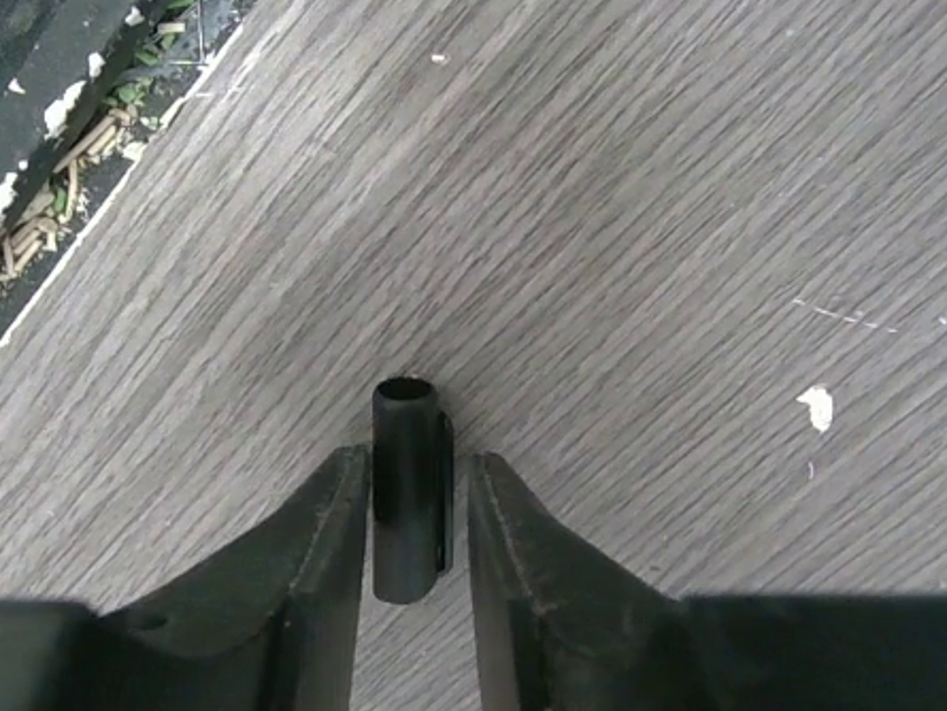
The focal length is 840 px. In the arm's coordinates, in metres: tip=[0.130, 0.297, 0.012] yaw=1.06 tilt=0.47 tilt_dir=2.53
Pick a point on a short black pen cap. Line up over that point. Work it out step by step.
Short black pen cap: pixel (411, 516)
Where the gripper would land: (415, 465)
Gap right in the picture: about -0.001 m
Gap up in the picture: about -0.006 m
Picture right, in the arm's axes = (cos(yaw), sin(yaw)) = (cos(1.06), sin(1.06)) = (0.489, 0.872)
Picture up, in the arm's axes = (-sin(yaw), cos(yaw)) = (-0.872, 0.489)
Move = gap right * picture right + gap up * picture up = -0.001 * (0.489, 0.872) + (-0.006) * (-0.872, 0.489) = (0.005, -0.004) m
New position = tip + move = (0.130, 0.297) + (0.005, -0.004) = (0.135, 0.293) m
Length of the move = sqrt(0.005^2 + (-0.004)^2) = 0.006 m
Lined up already (within 0.02 m)? 0.006 < 0.02, so yes
